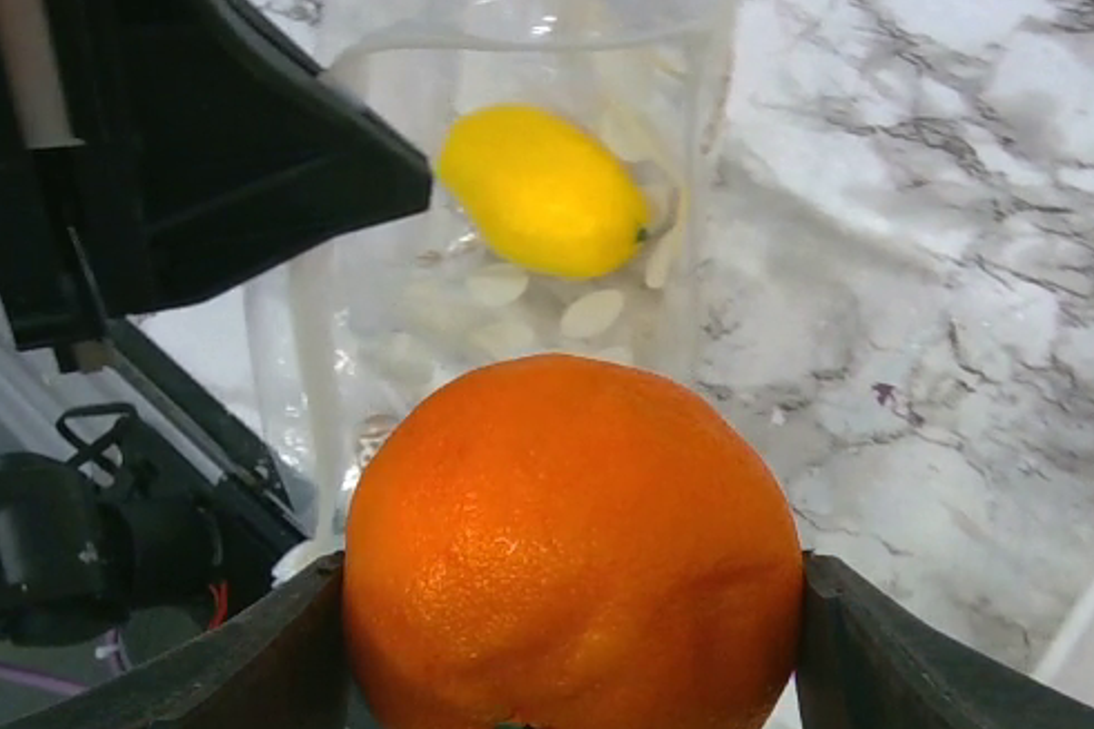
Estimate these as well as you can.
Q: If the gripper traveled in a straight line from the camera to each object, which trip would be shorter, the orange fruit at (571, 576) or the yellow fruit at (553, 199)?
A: The orange fruit
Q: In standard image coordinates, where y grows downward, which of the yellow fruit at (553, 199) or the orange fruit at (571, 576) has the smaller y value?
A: The yellow fruit
